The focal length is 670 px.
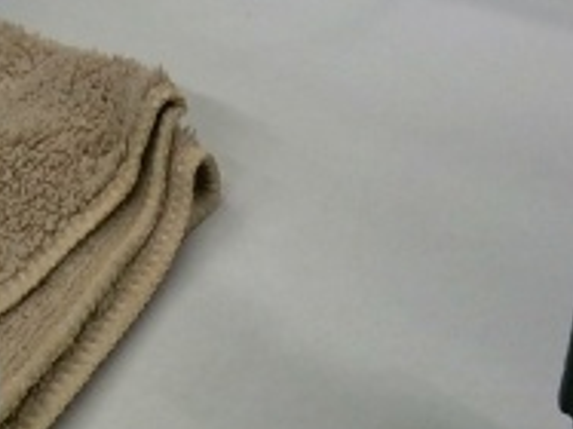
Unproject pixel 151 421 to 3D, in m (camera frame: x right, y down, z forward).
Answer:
(-0.029, 0.044, 0.137)

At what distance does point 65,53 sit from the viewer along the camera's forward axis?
19.3 cm

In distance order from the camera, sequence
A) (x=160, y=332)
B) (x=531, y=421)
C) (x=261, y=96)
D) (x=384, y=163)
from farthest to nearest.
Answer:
(x=261, y=96), (x=384, y=163), (x=160, y=332), (x=531, y=421)

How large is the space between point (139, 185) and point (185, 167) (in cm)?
1.3

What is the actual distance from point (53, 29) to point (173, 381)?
14.5 centimetres

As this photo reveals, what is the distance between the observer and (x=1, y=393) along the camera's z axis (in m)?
0.133

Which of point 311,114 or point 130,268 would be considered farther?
point 311,114

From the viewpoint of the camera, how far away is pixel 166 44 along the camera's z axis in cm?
21.6

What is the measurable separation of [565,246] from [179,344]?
88 millimetres

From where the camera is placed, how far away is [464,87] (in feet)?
0.612

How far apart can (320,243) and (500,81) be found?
70mm

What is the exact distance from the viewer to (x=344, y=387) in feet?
0.452

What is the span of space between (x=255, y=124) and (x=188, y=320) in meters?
0.063

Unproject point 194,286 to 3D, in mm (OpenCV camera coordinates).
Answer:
(-22, 17, 157)

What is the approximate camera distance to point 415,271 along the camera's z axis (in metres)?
0.153

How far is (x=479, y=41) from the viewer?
0.646ft

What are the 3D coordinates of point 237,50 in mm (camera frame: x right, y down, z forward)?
(-16, -51, 209)

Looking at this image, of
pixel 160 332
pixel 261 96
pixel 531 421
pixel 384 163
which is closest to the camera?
pixel 531 421

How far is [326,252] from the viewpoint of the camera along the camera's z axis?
15.9cm

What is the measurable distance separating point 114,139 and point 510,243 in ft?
0.323

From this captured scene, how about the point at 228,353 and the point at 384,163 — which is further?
the point at 384,163

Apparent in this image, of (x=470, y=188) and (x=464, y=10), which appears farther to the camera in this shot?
(x=464, y=10)

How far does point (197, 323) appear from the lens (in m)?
0.151
